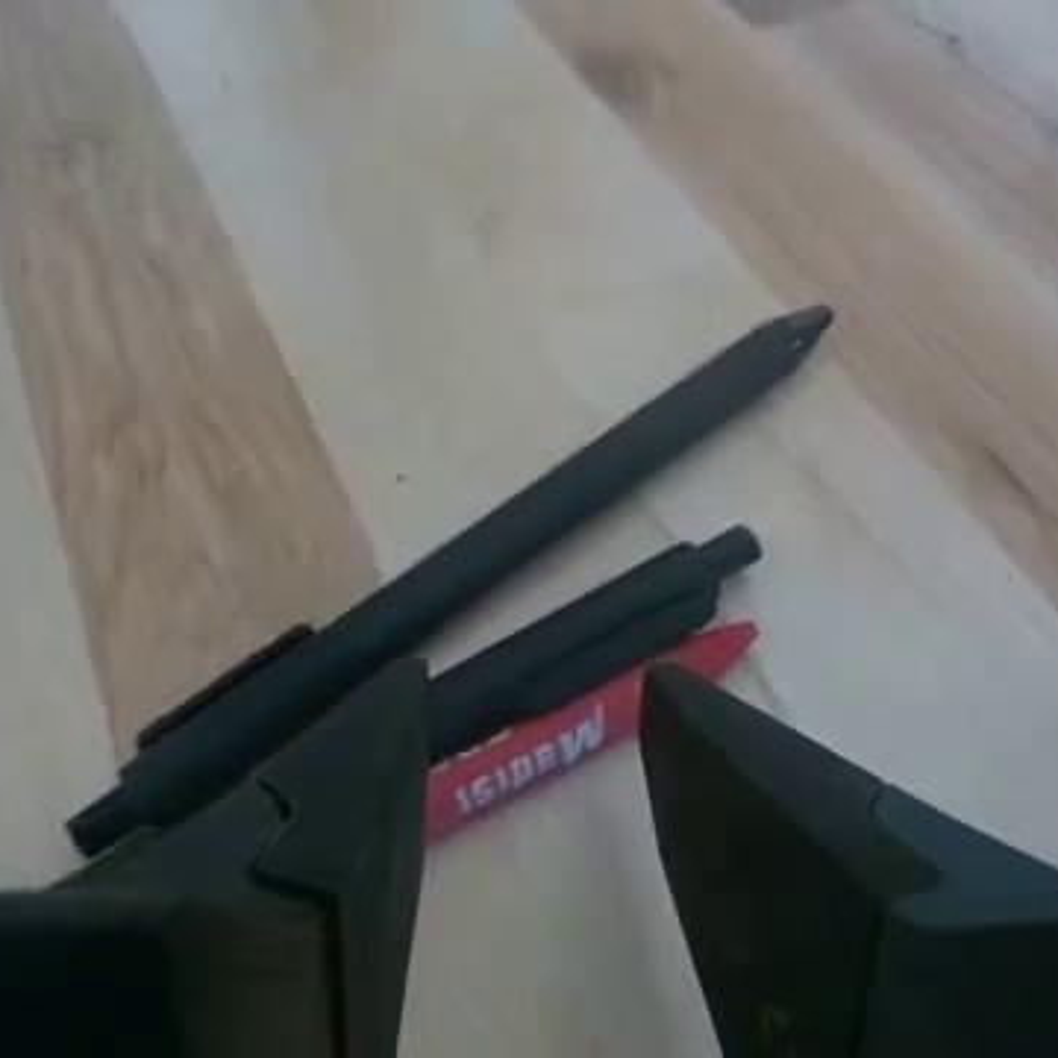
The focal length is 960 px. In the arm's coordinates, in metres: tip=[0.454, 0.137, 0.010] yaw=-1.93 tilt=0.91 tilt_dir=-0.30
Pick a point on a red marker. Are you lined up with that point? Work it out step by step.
Red marker: at (577, 733)
Where the gripper would land, going straight down: (537, 763)
Error right in the picture ≈ 0.006 m
Error up in the picture ≈ 0.004 m
Picture right, in the arm's axes = (cos(yaw), sin(yaw)) = (cos(-1.93), sin(-1.93)) = (-0.352, -0.936)
Picture up, in the arm's axes = (-sin(yaw), cos(yaw)) = (0.936, -0.352)
Move = error right × picture right + error up × picture up = 0.006 × (-0.352, -0.936) + 0.004 × (0.936, -0.352) = (0.002, -0.007) m
Goal = tip + move = (0.454, 0.137) + (0.002, -0.007) = (0.456, 0.130) m
Distance to move = √(0.002² + (-0.007)²) = 0.007 m
Lined up (within 0.02 m)? 0.007 < 0.02, so yes
